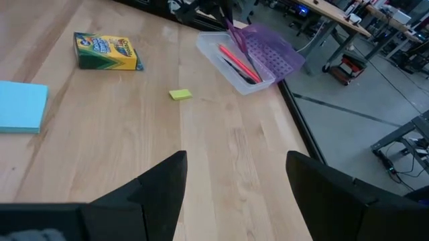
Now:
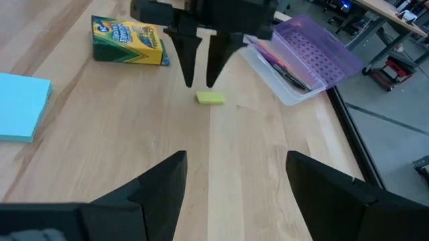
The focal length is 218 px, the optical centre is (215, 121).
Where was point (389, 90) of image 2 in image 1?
[346, 84]
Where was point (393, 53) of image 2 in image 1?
[346, 52]
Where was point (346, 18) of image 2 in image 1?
[304, 22]
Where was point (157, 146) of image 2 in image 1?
[139, 132]
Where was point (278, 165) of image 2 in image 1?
[237, 143]
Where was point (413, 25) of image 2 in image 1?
[359, 26]
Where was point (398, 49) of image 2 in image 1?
[350, 48]
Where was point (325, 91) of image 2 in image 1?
[276, 83]
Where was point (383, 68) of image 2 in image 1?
[340, 65]
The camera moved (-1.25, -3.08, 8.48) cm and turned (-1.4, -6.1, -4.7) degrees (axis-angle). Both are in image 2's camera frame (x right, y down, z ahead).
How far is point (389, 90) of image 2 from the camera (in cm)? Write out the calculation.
Match in image 1: (346, 84)
Lens distortion: small
With the camera's turn undone = (346, 84) rotated by (1.4, 6.1, 4.7) degrees = (384, 88)
Shift in x = 384 − 389 = -5 px, too small to triangulate
Depth ≈ 297.1 cm
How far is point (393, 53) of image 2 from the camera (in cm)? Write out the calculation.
Match in image 1: (346, 52)
Lens distortion: small
With the camera's turn undone = (346, 52) rotated by (1.4, 6.1, 4.7) degrees = (387, 53)
Shift in x = 387 − 393 = -6 px, too small to triangulate
Depth ≈ 284.4 cm
